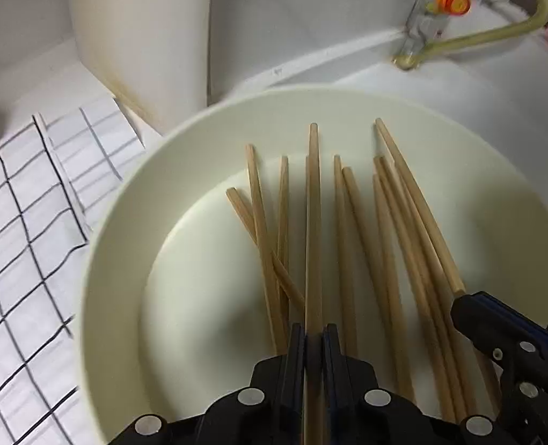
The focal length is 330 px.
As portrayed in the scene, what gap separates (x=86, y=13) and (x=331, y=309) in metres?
0.354

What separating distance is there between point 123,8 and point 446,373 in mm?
340

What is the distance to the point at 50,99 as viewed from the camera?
304mm

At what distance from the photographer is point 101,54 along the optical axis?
0.271 metres

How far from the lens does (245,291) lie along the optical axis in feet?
0.600

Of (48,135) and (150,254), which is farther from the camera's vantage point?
(48,135)

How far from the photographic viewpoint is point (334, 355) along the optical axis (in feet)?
0.309

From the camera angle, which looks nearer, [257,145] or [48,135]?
[257,145]

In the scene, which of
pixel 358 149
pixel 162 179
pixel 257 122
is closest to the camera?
pixel 162 179

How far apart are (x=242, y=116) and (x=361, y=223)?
10.2 centimetres

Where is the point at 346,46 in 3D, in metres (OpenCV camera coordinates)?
(0.074, -0.194, 0.317)

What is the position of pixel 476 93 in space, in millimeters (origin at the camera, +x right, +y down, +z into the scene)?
(258, -177, 348)

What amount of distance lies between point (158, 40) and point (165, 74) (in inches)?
1.07

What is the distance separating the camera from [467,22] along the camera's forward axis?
1.004ft

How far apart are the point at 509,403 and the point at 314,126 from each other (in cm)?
19.5

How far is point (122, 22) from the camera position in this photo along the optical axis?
8.17 inches

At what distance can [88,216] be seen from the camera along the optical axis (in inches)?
8.78

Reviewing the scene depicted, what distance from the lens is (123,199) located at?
0.482ft

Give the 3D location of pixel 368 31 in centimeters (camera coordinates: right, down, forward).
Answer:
(10.3, -22.7, 32.8)

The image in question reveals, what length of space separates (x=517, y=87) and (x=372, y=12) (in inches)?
8.01

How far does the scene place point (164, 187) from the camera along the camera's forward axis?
176 millimetres

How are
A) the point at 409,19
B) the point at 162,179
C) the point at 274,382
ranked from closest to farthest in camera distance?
the point at 274,382, the point at 162,179, the point at 409,19

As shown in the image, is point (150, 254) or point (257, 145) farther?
point (257, 145)
